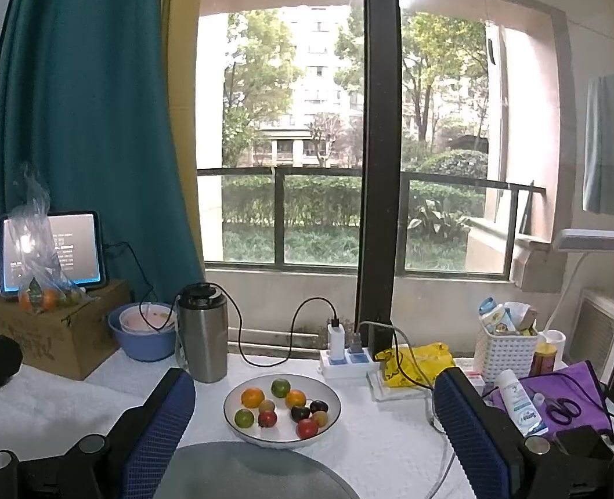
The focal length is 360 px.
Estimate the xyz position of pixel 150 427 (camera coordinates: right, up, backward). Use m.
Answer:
(-0.044, -0.049, -0.084)

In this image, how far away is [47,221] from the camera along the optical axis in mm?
587

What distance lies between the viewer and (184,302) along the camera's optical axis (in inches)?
22.58

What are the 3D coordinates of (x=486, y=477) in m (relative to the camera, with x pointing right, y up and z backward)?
(0.047, -0.059, -0.071)

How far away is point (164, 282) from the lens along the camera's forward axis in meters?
0.725

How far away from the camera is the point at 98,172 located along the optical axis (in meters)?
0.679

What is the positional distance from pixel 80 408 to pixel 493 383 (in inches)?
27.82

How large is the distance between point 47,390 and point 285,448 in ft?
1.472

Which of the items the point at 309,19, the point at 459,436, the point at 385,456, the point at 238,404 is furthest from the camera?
the point at 309,19

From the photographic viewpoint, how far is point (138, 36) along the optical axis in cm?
50.8

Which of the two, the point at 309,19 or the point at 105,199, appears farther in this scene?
the point at 309,19

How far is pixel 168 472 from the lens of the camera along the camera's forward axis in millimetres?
369

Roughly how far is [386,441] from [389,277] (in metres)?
0.341

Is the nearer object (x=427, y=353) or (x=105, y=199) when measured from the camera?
(x=427, y=353)

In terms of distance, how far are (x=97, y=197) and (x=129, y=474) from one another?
0.779 meters

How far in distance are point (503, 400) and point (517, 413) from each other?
0.113 feet

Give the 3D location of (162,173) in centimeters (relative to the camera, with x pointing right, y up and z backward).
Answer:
(-25.1, 13.5, -57.8)

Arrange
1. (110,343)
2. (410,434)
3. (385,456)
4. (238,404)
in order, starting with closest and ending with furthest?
(385,456)
(410,434)
(238,404)
(110,343)

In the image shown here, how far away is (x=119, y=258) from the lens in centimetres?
74.7

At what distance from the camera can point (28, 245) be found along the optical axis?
1.800 ft

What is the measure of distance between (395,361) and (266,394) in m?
0.225

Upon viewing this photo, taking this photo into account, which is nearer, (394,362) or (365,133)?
(394,362)

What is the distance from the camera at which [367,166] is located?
2.187ft
